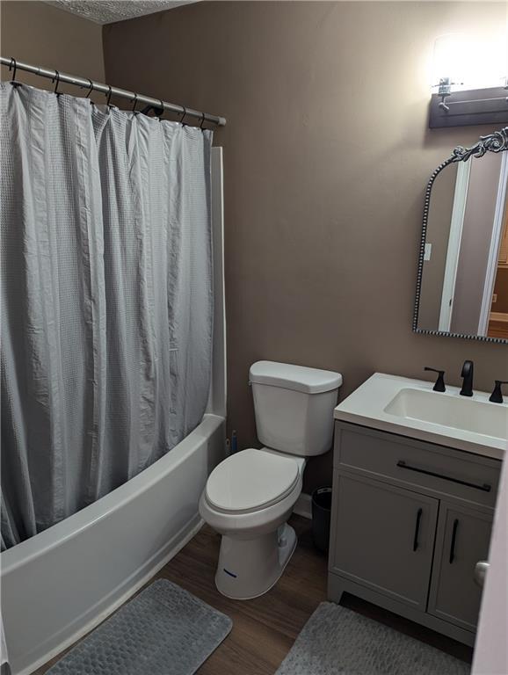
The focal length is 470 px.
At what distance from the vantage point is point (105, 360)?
1.85m

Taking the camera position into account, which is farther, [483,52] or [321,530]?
[321,530]

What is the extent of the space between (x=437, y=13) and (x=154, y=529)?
239 cm

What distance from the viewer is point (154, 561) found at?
7.00ft

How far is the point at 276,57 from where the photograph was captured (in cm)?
211

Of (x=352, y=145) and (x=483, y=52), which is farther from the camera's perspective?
(x=352, y=145)

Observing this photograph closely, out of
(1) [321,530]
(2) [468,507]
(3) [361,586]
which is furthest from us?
(1) [321,530]

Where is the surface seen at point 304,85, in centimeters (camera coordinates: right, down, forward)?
(22, -112, 207)

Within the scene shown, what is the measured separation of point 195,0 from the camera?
7.22 feet

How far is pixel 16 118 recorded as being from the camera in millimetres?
1472

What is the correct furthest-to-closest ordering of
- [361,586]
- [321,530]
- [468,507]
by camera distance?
[321,530] > [361,586] > [468,507]

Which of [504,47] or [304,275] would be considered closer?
[504,47]

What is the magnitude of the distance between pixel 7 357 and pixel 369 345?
4.87 feet

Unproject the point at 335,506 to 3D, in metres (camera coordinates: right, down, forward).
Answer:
(0.32, 0.67, 1.86)

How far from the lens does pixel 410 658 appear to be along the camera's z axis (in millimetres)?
1727

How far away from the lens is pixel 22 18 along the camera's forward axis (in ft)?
7.11

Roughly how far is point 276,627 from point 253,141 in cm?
214

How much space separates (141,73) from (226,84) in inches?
22.4

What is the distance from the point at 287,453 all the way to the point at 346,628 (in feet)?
2.48

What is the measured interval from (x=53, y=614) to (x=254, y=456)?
3.23 feet

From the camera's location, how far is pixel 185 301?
2260 millimetres

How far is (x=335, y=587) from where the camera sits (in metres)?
1.94

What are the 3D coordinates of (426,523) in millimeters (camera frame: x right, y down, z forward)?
(613, 660, 1659)
